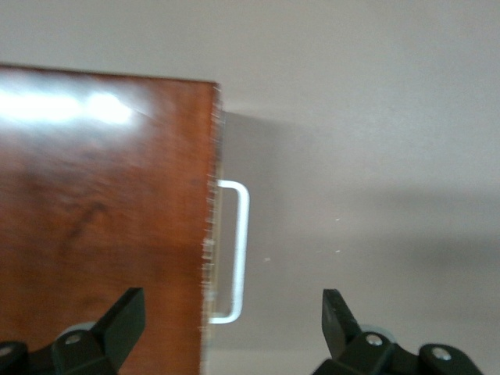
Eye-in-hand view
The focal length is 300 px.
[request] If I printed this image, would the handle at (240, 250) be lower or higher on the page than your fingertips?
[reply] Higher.
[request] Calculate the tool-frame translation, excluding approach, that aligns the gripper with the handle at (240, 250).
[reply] Left by 1.1 cm, down by 6.7 cm.
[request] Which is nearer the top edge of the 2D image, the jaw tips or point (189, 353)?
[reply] The jaw tips.
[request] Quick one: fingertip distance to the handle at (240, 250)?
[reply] 34.2 cm.
